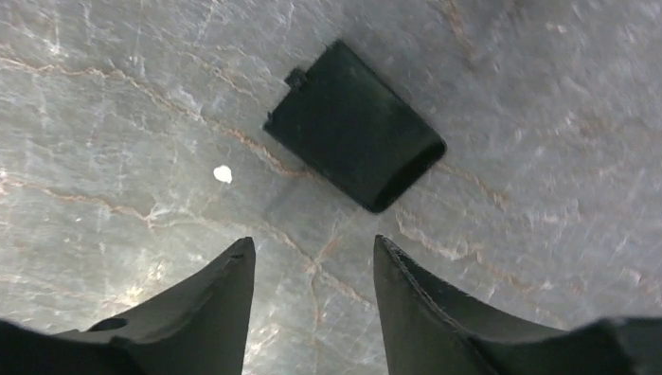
What depth would a depth sensor at the camera report for the spot at pixel column 273, row 238 in inches? No need to be exact.

Approx. 7in.

What depth would a depth sensor at the camera report for the spot at pixel column 342, row 348 in inches? No need to be exact.

Approx. 8in.

What depth would a depth sensor at the camera report for the spot at pixel column 313, row 83 in inches? No need to be exact.

Approx. 5in.

What depth would a depth sensor at the camera report for the spot at pixel column 257, row 339 in inches? No need to be exact.

Approx. 8in.

What depth would a depth sensor at the camera report for the spot at pixel column 60, row 233 in inches? No need to be exact.

Approx. 6in.

